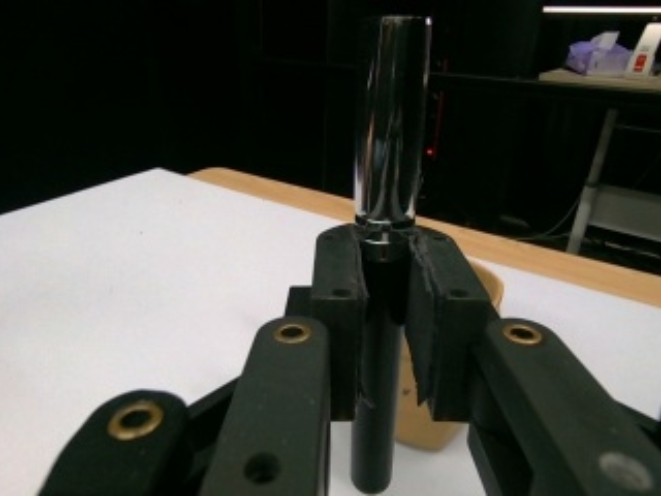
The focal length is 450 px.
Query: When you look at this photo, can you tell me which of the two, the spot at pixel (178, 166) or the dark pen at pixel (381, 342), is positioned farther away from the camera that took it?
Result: spot at pixel (178, 166)
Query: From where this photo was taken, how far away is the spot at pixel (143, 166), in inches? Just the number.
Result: 53.9
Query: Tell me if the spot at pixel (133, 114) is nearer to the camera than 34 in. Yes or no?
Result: No.
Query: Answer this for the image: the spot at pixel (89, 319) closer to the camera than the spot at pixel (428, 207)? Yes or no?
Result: Yes.
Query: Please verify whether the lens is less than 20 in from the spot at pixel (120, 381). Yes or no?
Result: Yes.
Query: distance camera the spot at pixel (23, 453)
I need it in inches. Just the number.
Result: 8.8
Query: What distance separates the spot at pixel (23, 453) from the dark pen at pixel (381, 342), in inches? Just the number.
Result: 8.7
